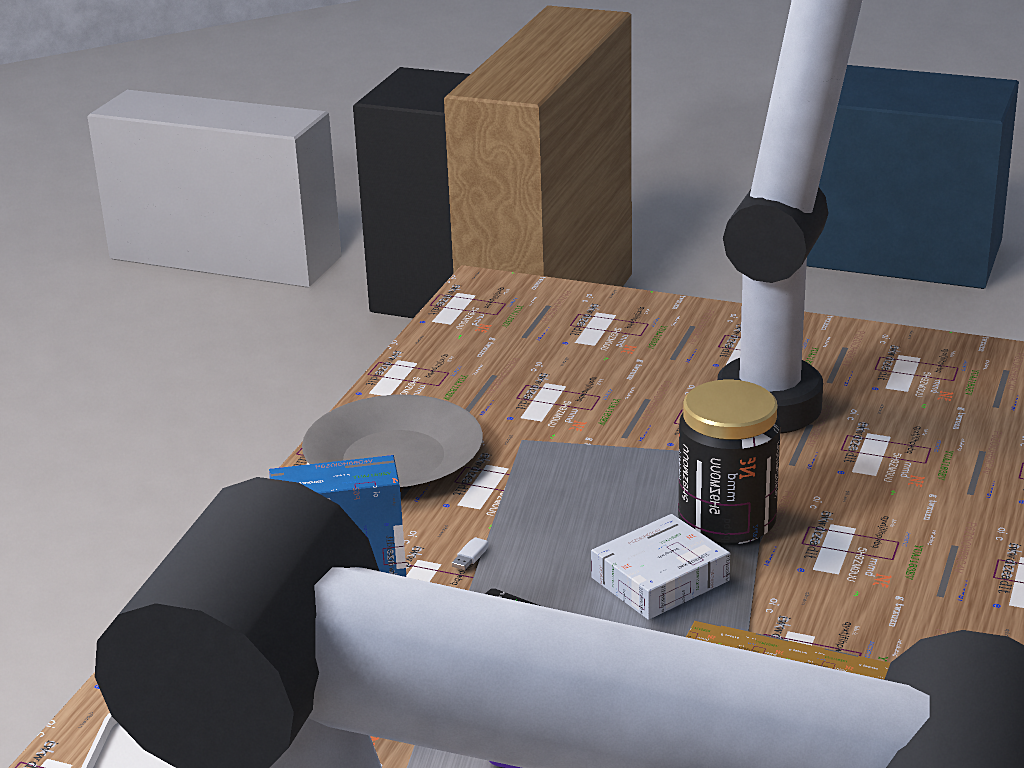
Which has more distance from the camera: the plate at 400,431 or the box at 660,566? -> the plate
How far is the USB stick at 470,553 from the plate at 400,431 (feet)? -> approx. 0.7ft
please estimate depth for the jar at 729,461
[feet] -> approx. 4.8ft
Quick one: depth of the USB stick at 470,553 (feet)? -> approx. 4.9ft
